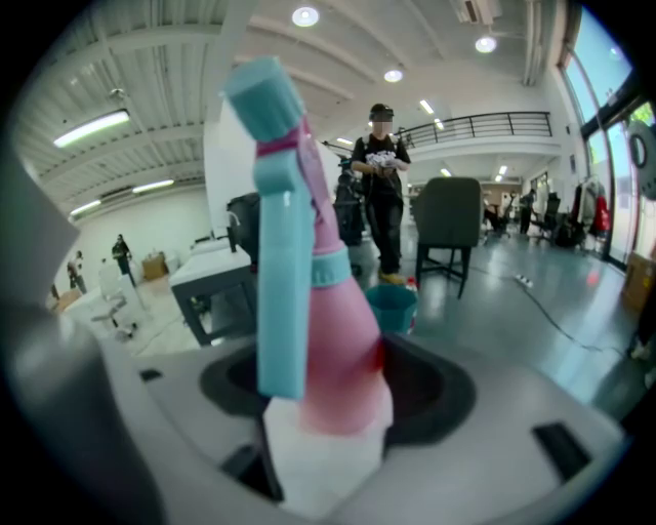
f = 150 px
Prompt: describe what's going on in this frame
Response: A gripper's-eye fisheye view shows a pink and teal spray bottle right in front of the camera, inside a bright, open workspace. A person in dark clothes and a cap stands behind it holding something in both hands, near a chair and a teal bucket. More people, tables and equipment are scattered in the background.

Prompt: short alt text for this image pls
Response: Fisheye gripper view of a large indoor workspace

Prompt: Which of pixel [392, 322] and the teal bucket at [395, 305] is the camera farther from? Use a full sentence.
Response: For pixel [392, 322] versus the teal bucket at [395, 305], the deeper object is the teal bucket at [395, 305].

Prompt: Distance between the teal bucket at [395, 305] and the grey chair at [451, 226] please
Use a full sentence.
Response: The vector from the teal bucket at [395, 305] to the grey chair at [451, 226] has a length of 0.56 metres.

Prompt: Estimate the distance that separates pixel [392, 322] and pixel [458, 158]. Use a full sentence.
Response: The straight-line distance between pixel [392, 322] and pixel [458, 158] is 6.23 metres.

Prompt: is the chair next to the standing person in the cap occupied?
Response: No, nobody is sitting in that chair.

